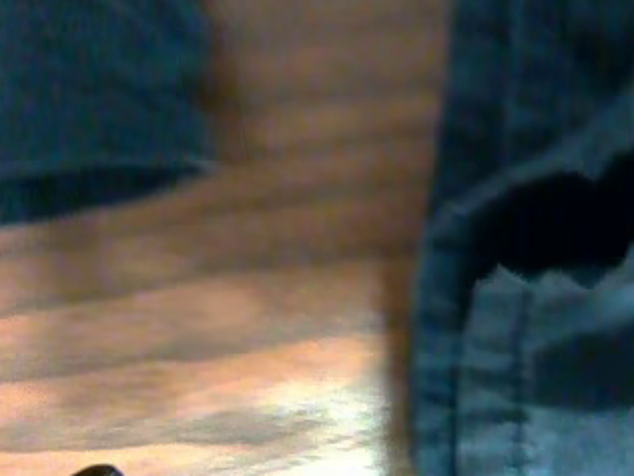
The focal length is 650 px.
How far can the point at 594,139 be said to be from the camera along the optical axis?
13.1cm

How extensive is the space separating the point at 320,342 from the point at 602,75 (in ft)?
0.270

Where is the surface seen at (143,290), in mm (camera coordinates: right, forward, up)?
(-35, 143, -11)

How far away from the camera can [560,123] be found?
132 millimetres

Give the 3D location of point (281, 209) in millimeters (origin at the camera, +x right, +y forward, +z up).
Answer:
(-7, 139, 6)

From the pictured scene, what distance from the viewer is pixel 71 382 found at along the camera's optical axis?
146 millimetres

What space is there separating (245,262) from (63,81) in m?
0.047

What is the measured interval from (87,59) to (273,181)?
40mm

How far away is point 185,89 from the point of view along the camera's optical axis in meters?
0.138

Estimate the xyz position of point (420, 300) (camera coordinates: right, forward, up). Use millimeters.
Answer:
(22, 137, -13)

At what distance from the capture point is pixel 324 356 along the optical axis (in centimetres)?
14.0

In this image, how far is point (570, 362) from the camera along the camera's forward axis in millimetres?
138

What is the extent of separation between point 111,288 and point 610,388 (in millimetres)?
111

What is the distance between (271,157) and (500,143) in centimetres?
4.7

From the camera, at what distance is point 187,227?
0.142m

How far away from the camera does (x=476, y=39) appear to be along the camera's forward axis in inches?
5.22

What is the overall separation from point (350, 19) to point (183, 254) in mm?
59

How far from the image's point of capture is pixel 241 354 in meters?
0.142
